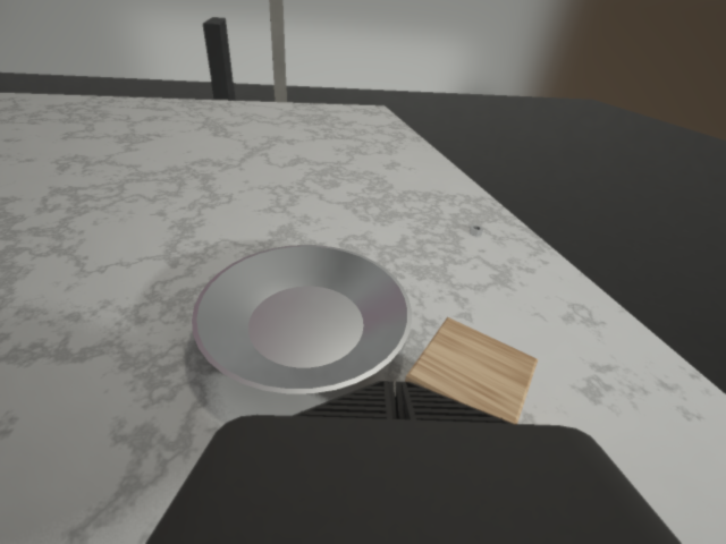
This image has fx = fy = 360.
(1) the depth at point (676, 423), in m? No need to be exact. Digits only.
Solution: 0.23
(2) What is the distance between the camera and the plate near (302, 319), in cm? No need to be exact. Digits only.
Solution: 27
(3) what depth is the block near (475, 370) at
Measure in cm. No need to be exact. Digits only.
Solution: 18
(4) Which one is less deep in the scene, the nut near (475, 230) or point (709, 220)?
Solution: nut near (475, 230)
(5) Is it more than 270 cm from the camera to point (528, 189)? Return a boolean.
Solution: false
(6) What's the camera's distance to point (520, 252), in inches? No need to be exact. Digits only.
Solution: 15
